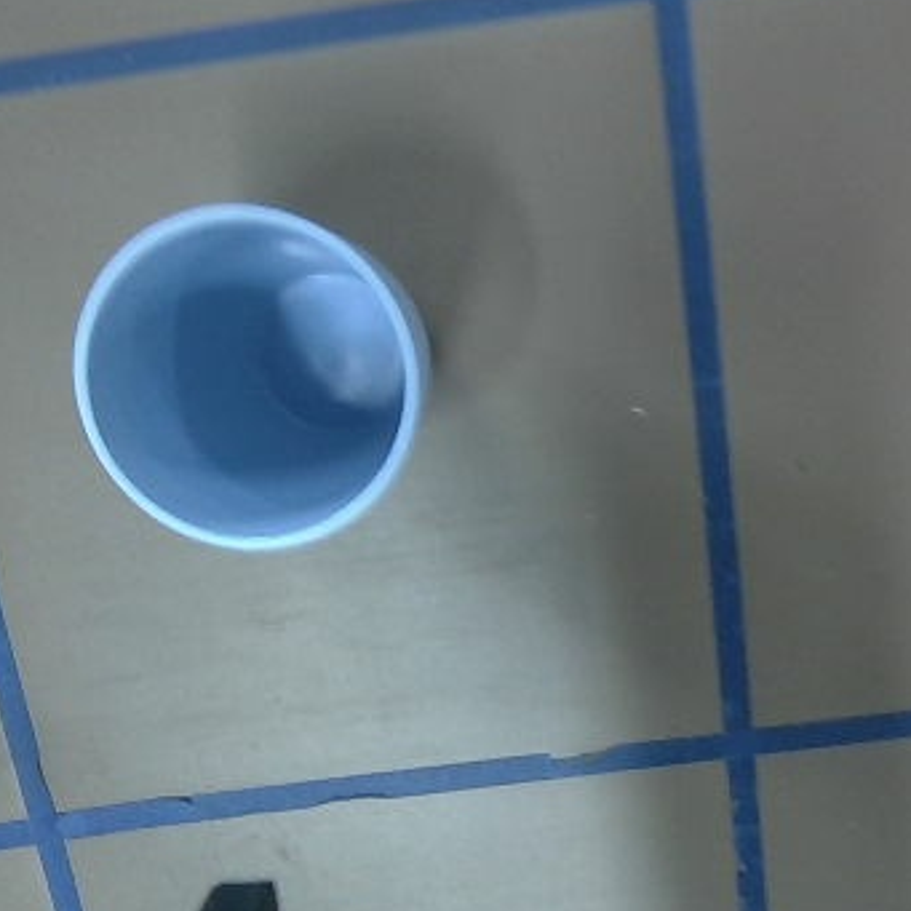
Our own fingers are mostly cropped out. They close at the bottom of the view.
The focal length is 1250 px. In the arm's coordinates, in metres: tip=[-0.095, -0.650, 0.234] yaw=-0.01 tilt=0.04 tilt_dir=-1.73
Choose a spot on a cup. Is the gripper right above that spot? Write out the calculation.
Cup: pixel (249, 351)
Spot straight below the gripper: (622, 531)
Offset right in the picture ≈ -0.114 m
Offset up in the picture ≈ 0.058 m
Picture right, in the arm's axes = (cos(yaw), sin(yaw)) = (cos(-0.01), sin(-0.01)) = (1.000, -0.010)
Picture up, in the arm's axes = (-sin(yaw), cos(yaw)) = (0.010, 1.000)
Move = offset right × picture right + offset up × picture up = -0.114 × (1.000, -0.010) + 0.058 × (0.010, 1.000) = (-0.113, 0.059) m
New position = tip + move = (-0.095, -0.650) + (-0.113, 0.059) = (-0.208, -0.591) m
Distance to move = √((-0.113)² + 0.059²) = 0.127 m
Lined up (within 0.02 m)? 0.127 ≥ 0.02, so no
